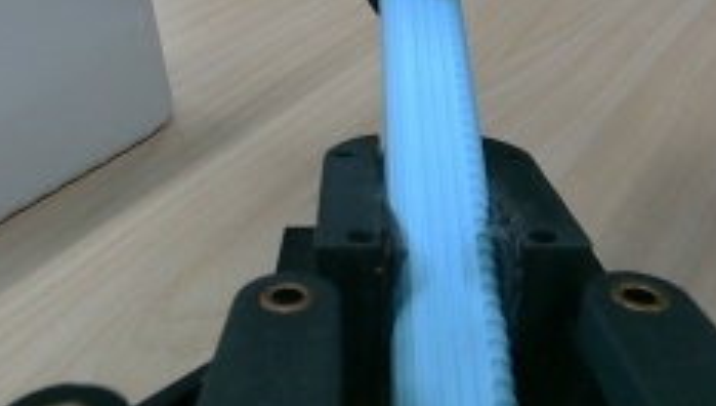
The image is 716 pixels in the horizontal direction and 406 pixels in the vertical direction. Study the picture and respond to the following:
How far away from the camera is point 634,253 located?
0.222m

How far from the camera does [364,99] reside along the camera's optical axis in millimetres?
298

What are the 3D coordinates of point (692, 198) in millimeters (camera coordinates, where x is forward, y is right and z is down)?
(239, 121, -2)

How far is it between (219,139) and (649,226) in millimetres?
170

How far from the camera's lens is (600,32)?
334 mm

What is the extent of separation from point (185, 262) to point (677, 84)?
0.739 feet

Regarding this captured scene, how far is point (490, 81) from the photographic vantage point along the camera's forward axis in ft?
0.994

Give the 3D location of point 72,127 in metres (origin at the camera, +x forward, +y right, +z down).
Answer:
(0.248, -0.106, -0.028)

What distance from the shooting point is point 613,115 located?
280 mm

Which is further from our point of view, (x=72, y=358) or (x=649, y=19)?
(x=649, y=19)

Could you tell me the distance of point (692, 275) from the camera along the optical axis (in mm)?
213

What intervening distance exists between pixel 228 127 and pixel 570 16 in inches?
7.51

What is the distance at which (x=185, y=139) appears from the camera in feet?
0.923

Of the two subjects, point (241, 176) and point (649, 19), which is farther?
point (649, 19)

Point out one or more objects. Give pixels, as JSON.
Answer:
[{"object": "blue toothbrush", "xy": [425, 124]}]

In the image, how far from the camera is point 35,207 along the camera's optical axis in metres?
0.253

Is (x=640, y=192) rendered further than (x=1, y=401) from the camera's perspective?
Yes

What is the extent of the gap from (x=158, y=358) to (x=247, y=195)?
73 mm
